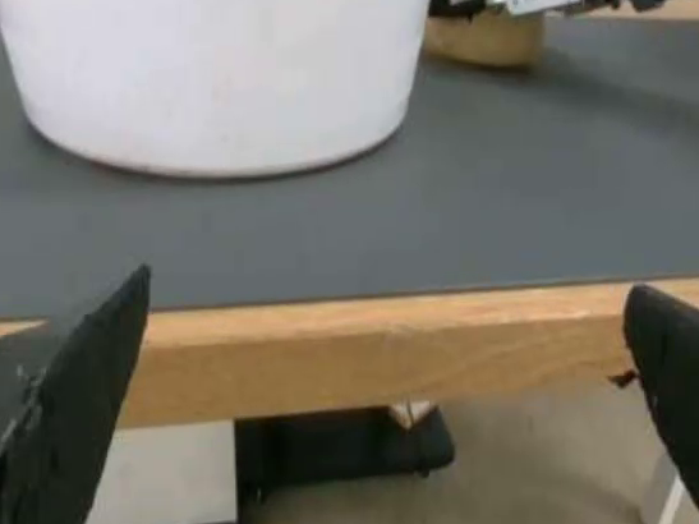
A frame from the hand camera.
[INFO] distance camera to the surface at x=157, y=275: 20.3 centimetres.
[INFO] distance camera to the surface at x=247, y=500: 119.2 centimetres.
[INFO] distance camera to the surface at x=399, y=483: 126.2 centimetres.
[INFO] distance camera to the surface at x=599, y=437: 141.1 centimetres.
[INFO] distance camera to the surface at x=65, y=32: 23.4 centimetres.
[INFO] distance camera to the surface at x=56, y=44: 23.9 centimetres.
